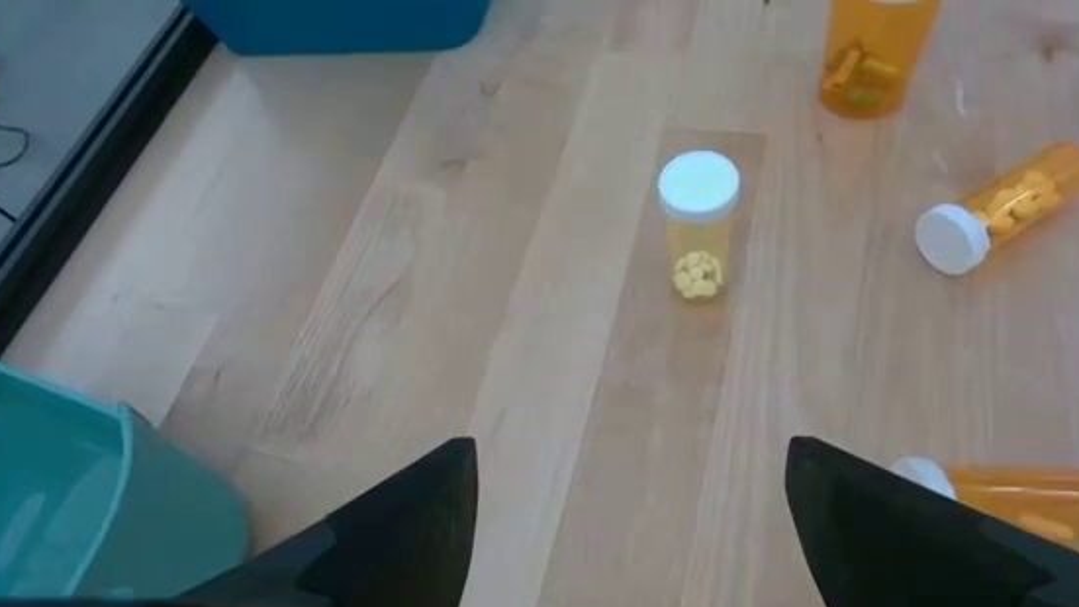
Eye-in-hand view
<question>If this photo were placed immediately to the left of another photo, would the pale orange medicine bottle at (966, 228) be closer to the join than to this photo's outer edge?</question>
<answer>yes</answer>
<question>For the longest reach from an image edge to the pale orange medicine bottle at (966, 228), should the arm enter from the left or right edge?</question>
<answer>left</answer>
